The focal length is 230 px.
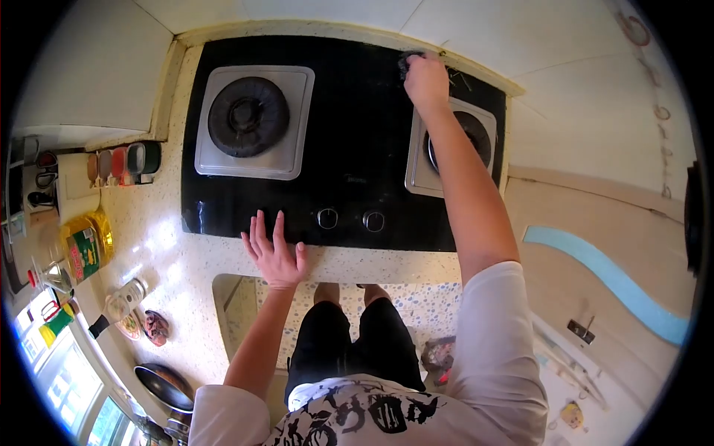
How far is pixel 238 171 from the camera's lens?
0.407 metres

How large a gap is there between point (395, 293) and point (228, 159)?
4.381 feet

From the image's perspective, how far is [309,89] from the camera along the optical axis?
0.395 metres

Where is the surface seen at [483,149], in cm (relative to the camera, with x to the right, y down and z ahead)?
(29.6, -15.3, 43.6)

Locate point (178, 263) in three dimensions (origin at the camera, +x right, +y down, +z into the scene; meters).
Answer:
(-0.428, 0.113, 0.444)

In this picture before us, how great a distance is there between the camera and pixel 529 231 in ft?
3.524

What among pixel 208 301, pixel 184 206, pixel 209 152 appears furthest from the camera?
pixel 184 206

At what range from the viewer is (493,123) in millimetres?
459

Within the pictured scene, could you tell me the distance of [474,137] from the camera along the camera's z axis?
433 mm

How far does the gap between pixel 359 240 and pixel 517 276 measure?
69.1cm

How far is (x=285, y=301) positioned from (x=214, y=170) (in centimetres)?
30.1

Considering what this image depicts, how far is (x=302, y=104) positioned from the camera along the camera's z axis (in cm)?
40.1

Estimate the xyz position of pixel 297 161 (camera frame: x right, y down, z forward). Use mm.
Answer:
(-104, -109, 427)

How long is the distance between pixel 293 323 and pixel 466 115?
1491 mm

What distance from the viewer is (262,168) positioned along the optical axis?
412mm

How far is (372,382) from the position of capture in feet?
1.455

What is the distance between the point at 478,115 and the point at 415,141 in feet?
0.638

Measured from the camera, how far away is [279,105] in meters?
0.373

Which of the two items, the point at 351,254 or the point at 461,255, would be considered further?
the point at 351,254

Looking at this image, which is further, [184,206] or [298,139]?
[184,206]

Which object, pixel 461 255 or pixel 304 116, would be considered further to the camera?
pixel 304 116

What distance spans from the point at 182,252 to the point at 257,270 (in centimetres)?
20.1

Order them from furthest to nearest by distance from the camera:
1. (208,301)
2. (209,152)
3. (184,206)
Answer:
1. (184,206)
2. (208,301)
3. (209,152)
